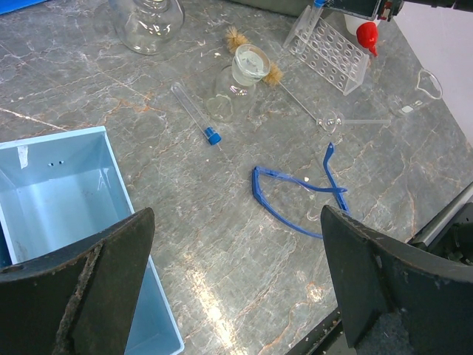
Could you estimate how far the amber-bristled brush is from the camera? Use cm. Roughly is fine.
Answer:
About 37 centimeters.
